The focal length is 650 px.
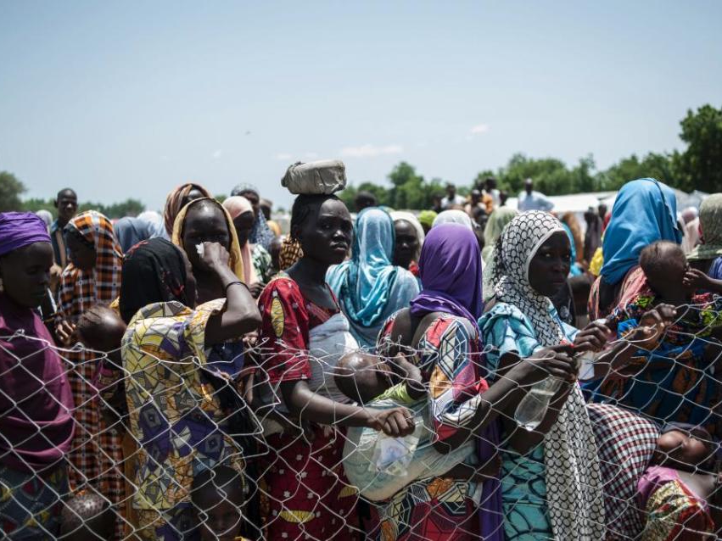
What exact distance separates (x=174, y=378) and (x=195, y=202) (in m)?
1.08

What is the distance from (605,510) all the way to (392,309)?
6.70 feet

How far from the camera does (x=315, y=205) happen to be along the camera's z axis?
3167 millimetres

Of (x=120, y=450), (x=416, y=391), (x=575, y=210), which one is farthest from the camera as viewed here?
(x=575, y=210)

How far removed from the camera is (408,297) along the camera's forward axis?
470 cm

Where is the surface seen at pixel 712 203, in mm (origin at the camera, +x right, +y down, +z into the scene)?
(2754, -529, 5046)

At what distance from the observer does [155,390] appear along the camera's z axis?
2.72 meters

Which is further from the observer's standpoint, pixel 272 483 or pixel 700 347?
pixel 700 347

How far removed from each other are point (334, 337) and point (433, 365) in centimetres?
50

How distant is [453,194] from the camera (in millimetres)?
13647

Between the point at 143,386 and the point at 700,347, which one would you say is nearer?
the point at 143,386

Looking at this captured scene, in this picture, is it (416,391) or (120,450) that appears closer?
(416,391)

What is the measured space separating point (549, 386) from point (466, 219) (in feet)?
11.4

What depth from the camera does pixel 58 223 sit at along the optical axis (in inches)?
308

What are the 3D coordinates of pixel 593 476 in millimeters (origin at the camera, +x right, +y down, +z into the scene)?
(1053, 932, 2922)

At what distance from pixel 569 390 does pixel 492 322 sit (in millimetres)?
444

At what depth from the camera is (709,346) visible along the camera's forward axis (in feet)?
11.6

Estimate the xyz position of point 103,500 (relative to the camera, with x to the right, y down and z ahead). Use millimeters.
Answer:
(-1175, 1049, 2969)

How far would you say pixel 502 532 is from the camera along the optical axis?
9.28ft

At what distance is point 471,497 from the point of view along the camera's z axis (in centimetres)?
279

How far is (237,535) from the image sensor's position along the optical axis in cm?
292

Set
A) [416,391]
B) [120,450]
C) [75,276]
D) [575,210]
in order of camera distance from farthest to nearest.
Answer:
[575,210], [75,276], [120,450], [416,391]

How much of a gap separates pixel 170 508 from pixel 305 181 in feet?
5.22
